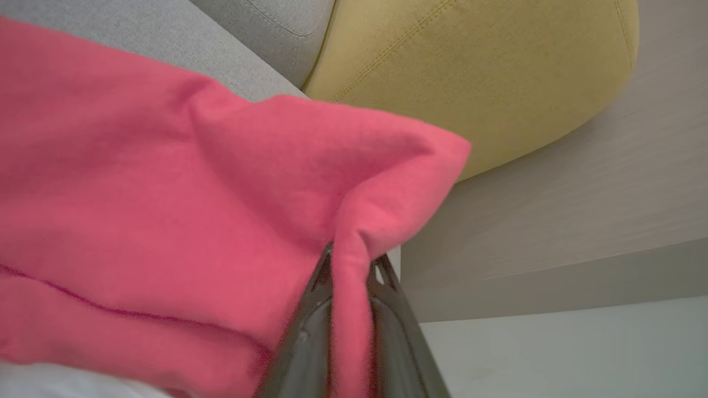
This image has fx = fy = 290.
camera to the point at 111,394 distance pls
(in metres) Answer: 0.093 m
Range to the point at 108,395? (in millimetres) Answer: 92 mm
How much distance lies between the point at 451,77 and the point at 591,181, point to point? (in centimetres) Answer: 23.7 cm
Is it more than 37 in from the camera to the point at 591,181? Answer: no
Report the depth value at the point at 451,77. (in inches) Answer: 14.7 in
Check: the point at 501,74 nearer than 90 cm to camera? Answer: yes
